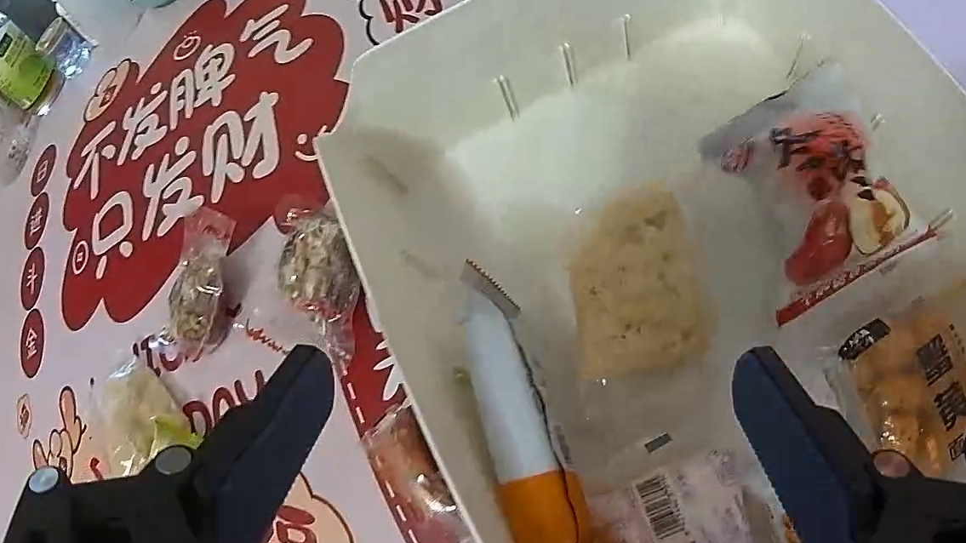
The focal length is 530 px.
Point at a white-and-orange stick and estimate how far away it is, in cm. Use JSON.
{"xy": [523, 433], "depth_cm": 16.6}
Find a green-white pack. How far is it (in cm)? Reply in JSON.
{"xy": [135, 416], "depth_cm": 21.8}
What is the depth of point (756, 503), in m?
0.164
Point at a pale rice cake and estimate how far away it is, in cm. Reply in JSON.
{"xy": [637, 284], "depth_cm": 20.3}
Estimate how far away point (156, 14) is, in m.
0.427
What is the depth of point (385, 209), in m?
0.220
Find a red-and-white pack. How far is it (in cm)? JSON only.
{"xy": [837, 195], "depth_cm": 18.0}
